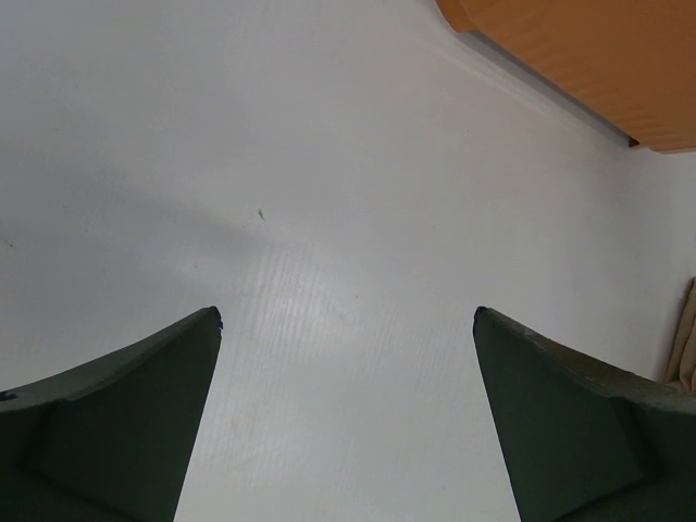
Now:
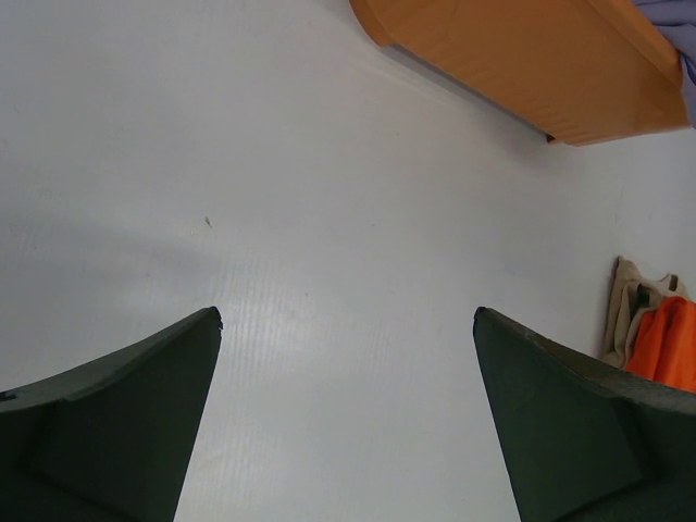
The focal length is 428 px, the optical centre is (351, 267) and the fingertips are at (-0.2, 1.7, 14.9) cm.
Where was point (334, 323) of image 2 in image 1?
[383, 328]
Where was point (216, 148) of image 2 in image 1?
[275, 135]
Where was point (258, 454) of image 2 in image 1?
[293, 457]
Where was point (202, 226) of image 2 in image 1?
[255, 218]
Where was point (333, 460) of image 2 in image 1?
[368, 469]
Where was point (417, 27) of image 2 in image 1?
[504, 13]
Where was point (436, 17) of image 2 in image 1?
[529, 3]
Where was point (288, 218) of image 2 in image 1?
[343, 214]
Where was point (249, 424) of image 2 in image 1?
[287, 427]
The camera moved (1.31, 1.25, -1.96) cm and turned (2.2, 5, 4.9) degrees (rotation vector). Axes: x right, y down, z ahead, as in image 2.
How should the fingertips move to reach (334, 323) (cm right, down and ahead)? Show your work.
Same point in image 1: (383, 328)
Lens distortion: small
With the camera's turn undone = (383, 328) rotated by (-2.2, -5, -4.9) degrees = (352, 343)
Parallax in y = 343 − 323 = 20 px
Pixels from centre = 343 − 267 = 76 px
Depth = (focal length × move down − pixels from centre × move ahead) ÷ parallax = (428 × 1.25 − 76 × (-1.96)) ÷ 20 = (535 − (-148.96)) ÷ 20 = 683.96 ÷ 20 = 34.2 cm
Right of the camera = (x − centre x) × depth ÷ focal length = (334 − 351) × 34.2 ÷ 428 = -1.4 cm
Down from the camera = (y − centre y) × depth ÷ focal length = (323 − 267) × 34.2 ÷ 428 = 4.5 cm
From the fingertips = (right, down, depth) − fingertips = (-1.4, 4.5, 34.2) − (-0.2, 1.7, 14.9) = (-1.2, 2.8, 19.3) cm
Between the fingers? no
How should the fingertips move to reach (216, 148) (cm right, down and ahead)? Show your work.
Same point in image 1: (275, 135)
Lens distortion: small
With the camera's turn undone = (275, 135) rotated by (-2.2, -5, -4.9) degrees = (226, 159)
Parallax in y = 159 − 148 = 11 px
Pixels from centre = 159 − 267 = -108 px
Depth = (focal length × move down − pixels from centre × move ahead) ÷ parallax = (428 × 1.25 − (-108) × (-1.96)) ÷ 11 = (535 − 211.68) ÷ 11 = 323.32 ÷ 11 = 29.4 cm
Right of the camera = (x − centre x) × depth ÷ focal length = (216 − 351) × 29.4 ÷ 428 = -9.3 cm
Down from the camera = (y − centre y) × depth ÷ focal length = (148 − 267) × 29.4 ÷ 428 = -8.2 cm
From the fingertips = (right, down, depth) − fingertips = (-9.3, -8.2, 29.4) − (-0.2, 1.7, 14.9) = (-9.1, -9.9, 14.5) cm
Between the fingers? no
